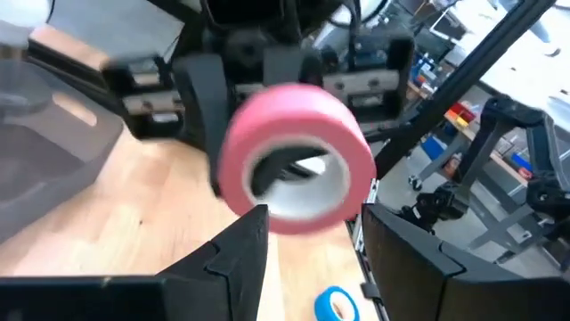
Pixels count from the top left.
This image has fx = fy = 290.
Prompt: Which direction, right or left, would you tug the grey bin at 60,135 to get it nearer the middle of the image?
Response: right

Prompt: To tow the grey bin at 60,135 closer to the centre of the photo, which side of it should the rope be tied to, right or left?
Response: right

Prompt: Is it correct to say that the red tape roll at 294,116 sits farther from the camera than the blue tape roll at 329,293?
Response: no

